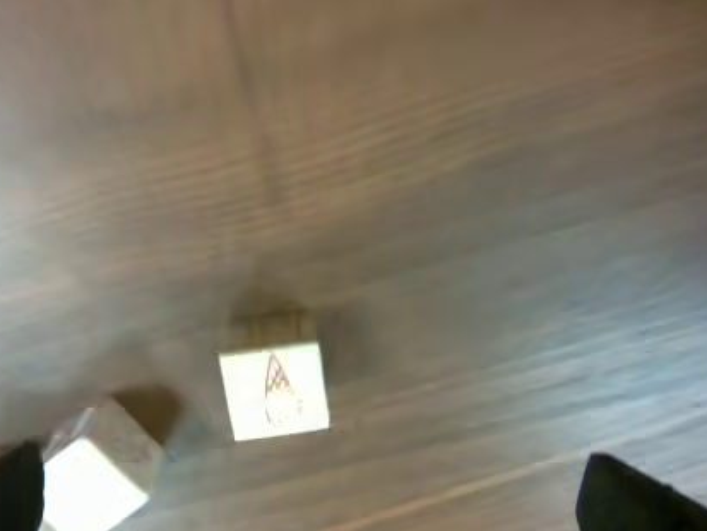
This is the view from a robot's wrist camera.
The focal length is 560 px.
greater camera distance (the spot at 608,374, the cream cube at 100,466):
the spot at 608,374
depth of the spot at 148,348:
7.4 in
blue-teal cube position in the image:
no blue-teal cube visible
